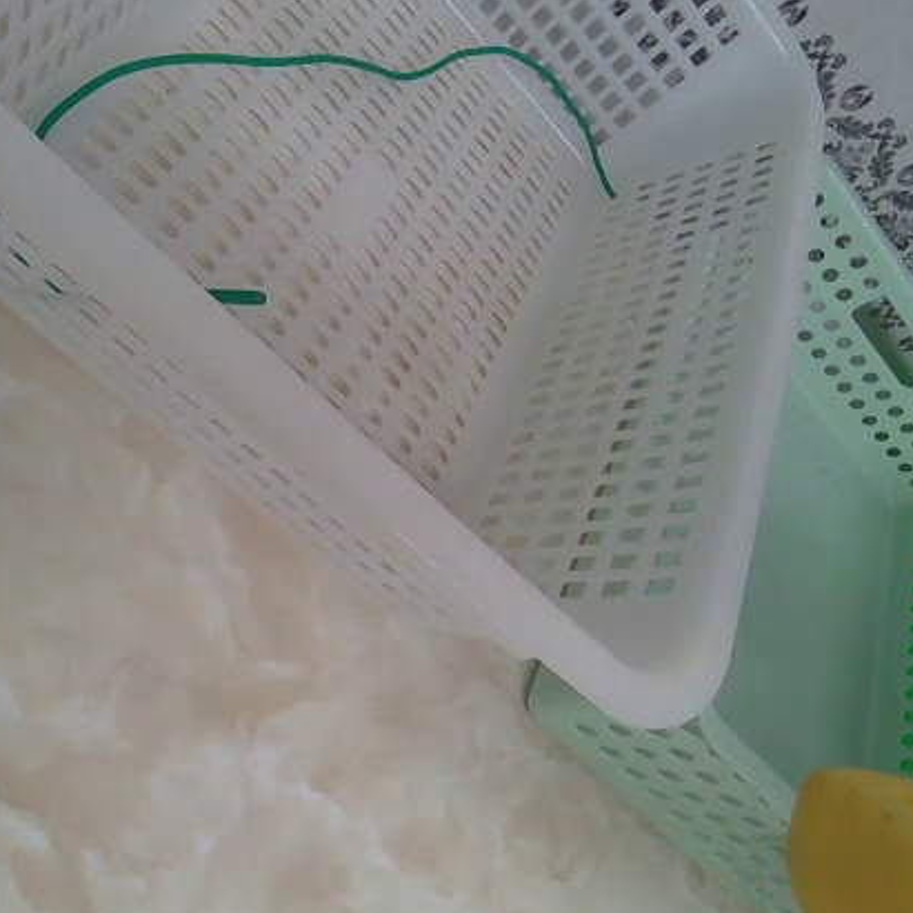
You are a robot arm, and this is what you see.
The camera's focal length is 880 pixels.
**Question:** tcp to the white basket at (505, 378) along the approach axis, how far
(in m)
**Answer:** 0.282

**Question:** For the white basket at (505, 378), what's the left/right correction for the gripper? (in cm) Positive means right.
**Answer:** 6.2

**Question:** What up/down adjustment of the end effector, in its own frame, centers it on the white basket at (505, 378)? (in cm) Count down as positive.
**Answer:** 4.8

